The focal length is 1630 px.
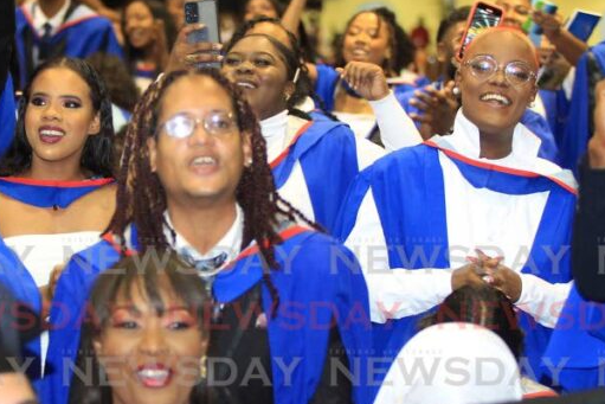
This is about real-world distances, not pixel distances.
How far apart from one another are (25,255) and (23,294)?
0.97 metres

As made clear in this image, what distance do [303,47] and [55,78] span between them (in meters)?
2.73

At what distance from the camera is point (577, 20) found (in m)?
8.22

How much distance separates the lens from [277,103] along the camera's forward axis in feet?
19.4

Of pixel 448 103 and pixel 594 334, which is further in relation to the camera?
pixel 448 103

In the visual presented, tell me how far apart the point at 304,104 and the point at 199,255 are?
2245mm

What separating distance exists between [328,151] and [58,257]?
3.69 ft

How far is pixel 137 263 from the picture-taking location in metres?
3.88

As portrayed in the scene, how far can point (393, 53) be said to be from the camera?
8603 mm

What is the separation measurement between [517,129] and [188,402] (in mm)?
1937

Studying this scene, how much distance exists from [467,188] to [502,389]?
4.93ft

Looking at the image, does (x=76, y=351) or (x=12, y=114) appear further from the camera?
(x=12, y=114)

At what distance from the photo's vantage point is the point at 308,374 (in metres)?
4.24

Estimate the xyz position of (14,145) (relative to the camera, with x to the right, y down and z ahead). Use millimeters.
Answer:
(-985, -195, 5534)

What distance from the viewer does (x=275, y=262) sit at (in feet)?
14.0

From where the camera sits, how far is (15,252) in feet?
16.0

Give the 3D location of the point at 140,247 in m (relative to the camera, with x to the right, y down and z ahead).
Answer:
(-0.43, 0.12, 4.33)

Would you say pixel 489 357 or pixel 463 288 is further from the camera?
pixel 463 288

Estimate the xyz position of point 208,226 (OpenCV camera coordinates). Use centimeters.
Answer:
(-25, 7, 431)

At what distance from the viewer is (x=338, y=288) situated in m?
4.31

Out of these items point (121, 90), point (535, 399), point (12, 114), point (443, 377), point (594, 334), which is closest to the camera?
point (535, 399)

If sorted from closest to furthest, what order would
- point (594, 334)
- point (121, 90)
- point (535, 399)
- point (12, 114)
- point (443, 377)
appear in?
point (535, 399) → point (443, 377) → point (594, 334) → point (12, 114) → point (121, 90)

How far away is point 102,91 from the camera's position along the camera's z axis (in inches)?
220
